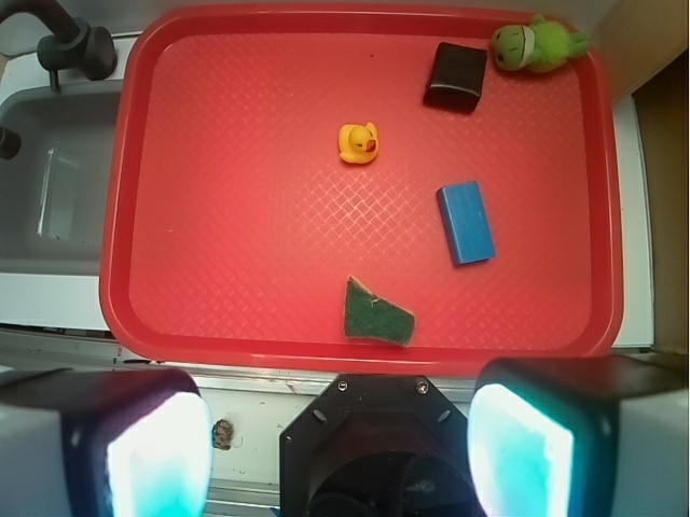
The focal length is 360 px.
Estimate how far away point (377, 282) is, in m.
0.275
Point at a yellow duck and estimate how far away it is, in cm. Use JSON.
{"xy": [360, 141], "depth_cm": 27.2}
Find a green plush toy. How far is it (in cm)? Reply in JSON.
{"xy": [534, 44], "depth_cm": 26.1}
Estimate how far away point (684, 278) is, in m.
0.242
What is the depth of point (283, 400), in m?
0.278
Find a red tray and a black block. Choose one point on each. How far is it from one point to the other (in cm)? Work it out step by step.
Red tray: at (113, 269), depth ≈ 27.5 cm
Black block: at (455, 75), depth ≈ 26.7 cm
Offset in the image plane ≈ 30.7 cm
Depth offset = 27.5 - 26.7 = 0.8 cm
Distance = sqrt(offset in the image plane^2 + depth offset^2) = sqrt(30.7^2 + 0.8^2) = 30.7 cm
